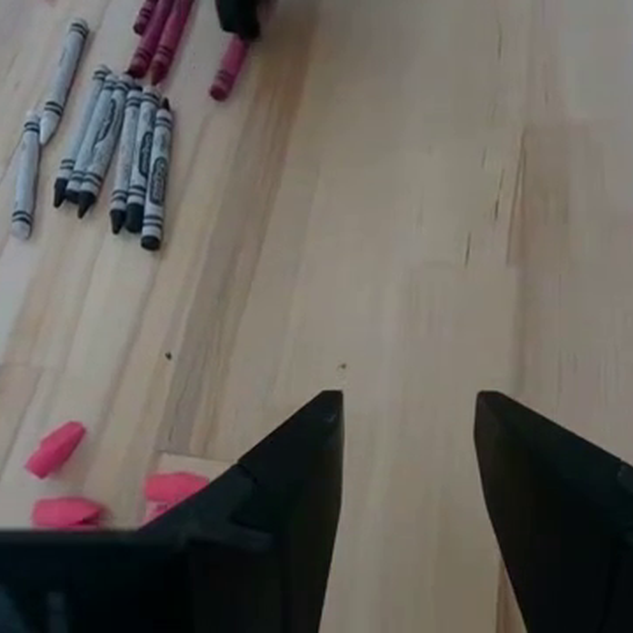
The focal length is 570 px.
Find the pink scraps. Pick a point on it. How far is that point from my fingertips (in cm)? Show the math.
Where the fingertips would meet: at (420, 421), depth ≈ 11.0 cm
Pink scraps: at (65, 510), depth ≈ 21.7 cm
Ahead = object depth - fingertip depth = 21.7 - 11.0 = 10.7 cm
Right of the fingertips ≈ -12.6 cm
Down from the fingertips ≈ 5.4 cm
Distance = √(ahead² + right² + down²) = √(10.7² + (-12.6)² + 5.4²) = 17.4 cm
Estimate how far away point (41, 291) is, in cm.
27.3
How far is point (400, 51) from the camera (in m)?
0.288
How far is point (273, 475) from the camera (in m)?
0.070
